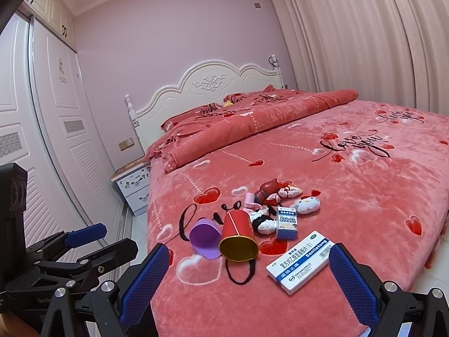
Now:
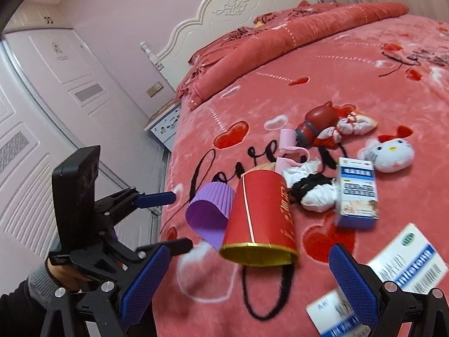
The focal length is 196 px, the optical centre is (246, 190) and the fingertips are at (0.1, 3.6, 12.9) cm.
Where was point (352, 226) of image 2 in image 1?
[285, 238]
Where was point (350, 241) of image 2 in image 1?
[284, 245]
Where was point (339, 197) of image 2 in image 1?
[277, 224]
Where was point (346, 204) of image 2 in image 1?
[281, 225]
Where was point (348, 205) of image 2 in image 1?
[282, 225]
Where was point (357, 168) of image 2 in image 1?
[287, 211]
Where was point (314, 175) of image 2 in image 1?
[264, 215]
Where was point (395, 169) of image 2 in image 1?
[308, 211]
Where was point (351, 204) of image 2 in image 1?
[283, 225]
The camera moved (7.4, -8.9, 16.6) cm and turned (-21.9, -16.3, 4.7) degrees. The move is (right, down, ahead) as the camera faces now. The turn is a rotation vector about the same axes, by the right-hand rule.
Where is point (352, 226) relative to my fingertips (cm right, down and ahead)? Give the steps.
In image 1: (285, 238)
Lens distortion: noticeable, but triangulation still works here
With the camera's turn undone = (285, 238) rotated by (21.9, 16.3, -4.7) degrees = (349, 156)
Disparity in y = 156 - 226 = -70 px
Pixels from centre = 156 - 190 = -34 px
Depth = (focal length · move down - pixels from centre · move ahead) / disparity = (196 · (-8.9) - (-34) · 16.6) / (-70) = (-1744.4 - (-564.4)) / (-70) = -1180 / (-70) = 16.9 cm
Right of the camera ≈ 10.3 cm
Down from the camera ≈ 3.5 cm
Offset = (right, down, depth) - fingertips = (10.3, 3.5, 16.9) - (0.1, 3.6, 12.9) = (10.2, -0.1, 4.0) cm
Between the fingers? no
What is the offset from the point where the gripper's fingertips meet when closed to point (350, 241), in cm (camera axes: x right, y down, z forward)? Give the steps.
In image 1: (284, 245)
Lens distortion: noticeable, but triangulation still works here
With the camera's turn undone = (284, 245) rotated by (21.9, 16.3, -4.7) degrees = (347, 164)
Disparity in y = 164 - 241 = -77 px
Pixels from centre = 164 - 190 = -26 px
Depth = (focal length · move down - pixels from centre · move ahead) / disparity = (196 · (-8.9) - (-26) · 16.6) / (-77) = (-1744.4 - (-431.6)) / (-77) = -1312.8 / (-77) = 17.0 cm
Right of the camera ≈ 10.3 cm
Down from the camera ≈ 5.0 cm
Offset = (right, down, depth) - fingertips = (10.3, 5.0, 17.0) - (0.1, 3.6, 12.9) = (10.2, 1.4, 4.1) cm
Between the fingers? no
